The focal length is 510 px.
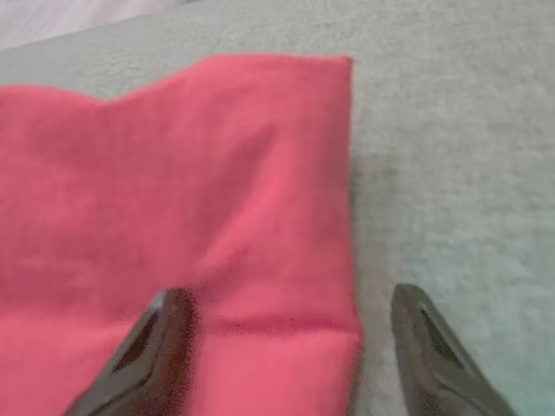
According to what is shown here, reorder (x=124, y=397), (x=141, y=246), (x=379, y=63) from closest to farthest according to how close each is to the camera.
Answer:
(x=124, y=397)
(x=141, y=246)
(x=379, y=63)

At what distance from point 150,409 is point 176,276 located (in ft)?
0.10

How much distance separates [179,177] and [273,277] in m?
0.03

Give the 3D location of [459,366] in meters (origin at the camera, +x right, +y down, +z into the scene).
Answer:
(0.030, 0.026, 0.080)

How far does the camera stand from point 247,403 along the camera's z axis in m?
0.08

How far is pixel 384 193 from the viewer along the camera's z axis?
11.9 centimetres

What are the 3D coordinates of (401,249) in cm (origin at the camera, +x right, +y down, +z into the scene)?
(2.6, 0.9, 10.7)

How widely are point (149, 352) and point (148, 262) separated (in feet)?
0.08

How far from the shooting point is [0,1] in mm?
1586

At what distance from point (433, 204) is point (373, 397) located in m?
0.05

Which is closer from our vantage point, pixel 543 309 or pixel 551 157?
pixel 543 309

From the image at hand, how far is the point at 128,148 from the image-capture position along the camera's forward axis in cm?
11.0

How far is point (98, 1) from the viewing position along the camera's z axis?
133.9cm

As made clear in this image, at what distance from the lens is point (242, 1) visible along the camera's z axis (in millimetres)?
240

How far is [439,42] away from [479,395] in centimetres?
11.5

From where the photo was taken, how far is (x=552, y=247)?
0.319 ft

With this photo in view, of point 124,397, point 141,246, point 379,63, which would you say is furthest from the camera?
point 379,63

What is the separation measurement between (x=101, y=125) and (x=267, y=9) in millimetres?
130

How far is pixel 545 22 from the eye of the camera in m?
0.15

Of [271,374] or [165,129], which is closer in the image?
[271,374]

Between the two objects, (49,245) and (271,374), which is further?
(49,245)

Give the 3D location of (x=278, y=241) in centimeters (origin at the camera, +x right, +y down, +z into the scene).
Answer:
(0.0, 0.6, 9.7)

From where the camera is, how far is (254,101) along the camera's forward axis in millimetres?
108
